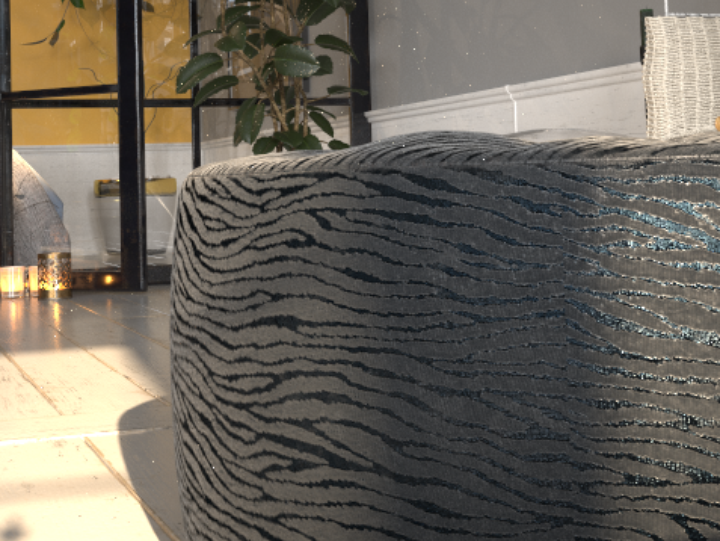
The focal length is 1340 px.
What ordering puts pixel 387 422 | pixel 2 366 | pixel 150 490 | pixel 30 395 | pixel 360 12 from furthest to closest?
pixel 360 12, pixel 2 366, pixel 30 395, pixel 150 490, pixel 387 422

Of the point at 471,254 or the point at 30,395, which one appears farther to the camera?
the point at 30,395

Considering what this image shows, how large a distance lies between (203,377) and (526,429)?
0.27 metres

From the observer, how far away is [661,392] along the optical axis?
2.60ft

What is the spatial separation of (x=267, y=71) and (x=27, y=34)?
83cm

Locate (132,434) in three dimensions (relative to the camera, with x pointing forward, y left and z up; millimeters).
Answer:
(1805, 302, -214)

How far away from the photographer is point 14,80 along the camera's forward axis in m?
4.42

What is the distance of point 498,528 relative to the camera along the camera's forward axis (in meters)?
0.82

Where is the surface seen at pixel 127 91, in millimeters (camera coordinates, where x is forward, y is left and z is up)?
(4214, 741, 569)

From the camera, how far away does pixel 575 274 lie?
0.80m

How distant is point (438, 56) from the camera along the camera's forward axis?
4.33 meters

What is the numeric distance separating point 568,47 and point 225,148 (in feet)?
5.31

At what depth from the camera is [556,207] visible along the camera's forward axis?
0.80 m

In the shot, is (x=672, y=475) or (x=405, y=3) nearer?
(x=672, y=475)

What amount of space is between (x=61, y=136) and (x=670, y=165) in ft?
12.3

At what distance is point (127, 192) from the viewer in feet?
13.9

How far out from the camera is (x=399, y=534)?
0.85 m

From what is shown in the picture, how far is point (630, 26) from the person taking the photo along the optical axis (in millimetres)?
3242

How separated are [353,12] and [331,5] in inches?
14.8

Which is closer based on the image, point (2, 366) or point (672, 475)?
point (672, 475)

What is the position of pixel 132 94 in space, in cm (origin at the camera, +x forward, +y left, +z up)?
(421, 73, 56)

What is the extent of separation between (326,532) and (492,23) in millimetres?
3222

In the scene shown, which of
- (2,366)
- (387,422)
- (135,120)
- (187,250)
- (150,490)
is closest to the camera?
(387,422)
